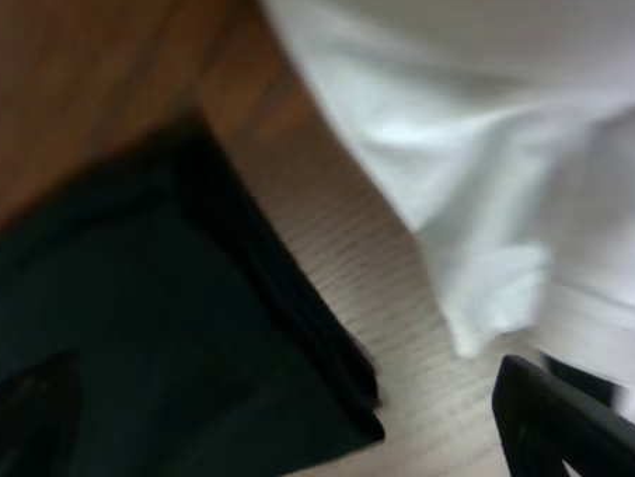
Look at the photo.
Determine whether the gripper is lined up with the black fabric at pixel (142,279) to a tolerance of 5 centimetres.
No

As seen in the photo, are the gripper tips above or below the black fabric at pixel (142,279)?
Below

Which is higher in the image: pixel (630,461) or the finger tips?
The finger tips

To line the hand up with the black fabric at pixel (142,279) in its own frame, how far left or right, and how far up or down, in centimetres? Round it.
6 centimetres left, 3 centimetres down

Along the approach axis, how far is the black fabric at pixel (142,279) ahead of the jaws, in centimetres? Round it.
About 9 centimetres

